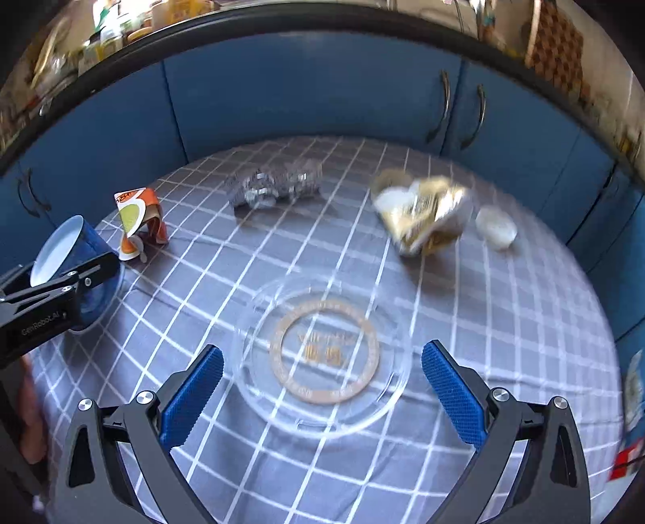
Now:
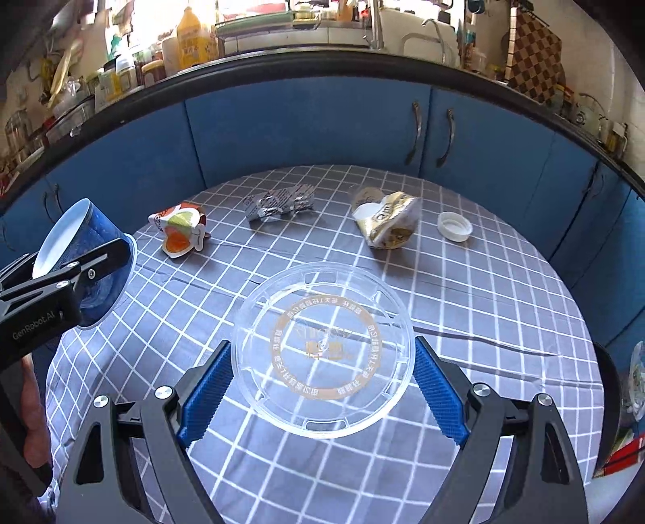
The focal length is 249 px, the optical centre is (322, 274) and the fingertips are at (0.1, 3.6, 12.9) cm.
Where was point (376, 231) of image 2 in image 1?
[412, 234]
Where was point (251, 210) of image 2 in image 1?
[236, 192]
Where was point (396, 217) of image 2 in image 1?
[442, 217]
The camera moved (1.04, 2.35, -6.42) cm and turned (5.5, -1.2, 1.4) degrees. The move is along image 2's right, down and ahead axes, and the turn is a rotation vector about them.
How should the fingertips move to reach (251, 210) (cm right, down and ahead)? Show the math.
In image 1: (236, 192)
Lens distortion: small
With the camera's turn undone = (236, 192) rotated by (-5.5, 1.2, -1.4) degrees = (242, 220)
Shift in y = 220 − 210 = 10 px
Pixels from centre = 220 − 274 = -54 px
Depth = (focal length × move down − pixels from centre × move ahead) / shift = (249 × 2.35 − (-54) × (-6.42)) / 10 = (585.15 − 346.68) / 10 = 238.47 / 10 = 23.8 cm
Right of the camera ≈ -7.2 cm
Down from the camera ≈ -6.5 cm
From the fingertips = (right, down, depth) − fingertips = (-7.2, -6.5, 23.8) − (0.1, 3.6, 12.9) = (-7.3, -10.1, 10.9) cm
If I closed now, would that point be between the fingertips? no
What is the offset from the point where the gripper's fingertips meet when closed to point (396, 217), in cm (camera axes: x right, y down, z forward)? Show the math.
In image 1: (442, 217)
Lens distortion: too large to triangulate
Depth ≈ 19.1 cm
Right of the camera ≈ 6.0 cm
Down from the camera ≈ -4.6 cm
From the fingertips = (right, down, depth) − fingertips = (6.0, -4.6, 19.1) − (0.1, 3.6, 12.9) = (5.9, -8.2, 6.2) cm
If I closed now, would that point be between the fingertips? no
